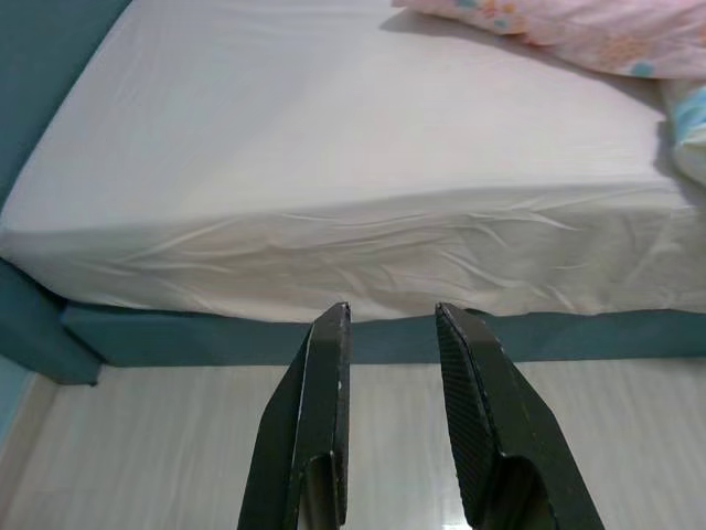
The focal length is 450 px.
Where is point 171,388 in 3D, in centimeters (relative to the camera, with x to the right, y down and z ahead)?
(-34.7, 24.6, 86.2)

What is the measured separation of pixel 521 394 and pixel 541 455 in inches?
0.46

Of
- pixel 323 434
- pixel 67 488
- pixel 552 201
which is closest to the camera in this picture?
pixel 323 434

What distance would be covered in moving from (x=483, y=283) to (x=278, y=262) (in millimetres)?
285

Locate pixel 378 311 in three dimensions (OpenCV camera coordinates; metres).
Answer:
(0.040, 0.080, 0.687)

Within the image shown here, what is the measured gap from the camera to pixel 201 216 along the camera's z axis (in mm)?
593

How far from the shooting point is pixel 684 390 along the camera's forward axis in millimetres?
842

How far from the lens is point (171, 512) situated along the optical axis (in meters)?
0.75

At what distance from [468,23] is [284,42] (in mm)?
341

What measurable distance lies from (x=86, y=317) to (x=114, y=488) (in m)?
0.30

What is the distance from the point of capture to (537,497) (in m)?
0.07

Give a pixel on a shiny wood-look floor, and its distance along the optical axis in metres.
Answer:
[167, 442], 0.810 metres

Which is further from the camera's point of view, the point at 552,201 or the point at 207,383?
the point at 207,383

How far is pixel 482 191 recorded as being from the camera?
55.5 cm

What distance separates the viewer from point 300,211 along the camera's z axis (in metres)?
0.58

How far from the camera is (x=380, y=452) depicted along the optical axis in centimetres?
79.5

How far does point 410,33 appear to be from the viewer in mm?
806

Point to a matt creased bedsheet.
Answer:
(364,144)
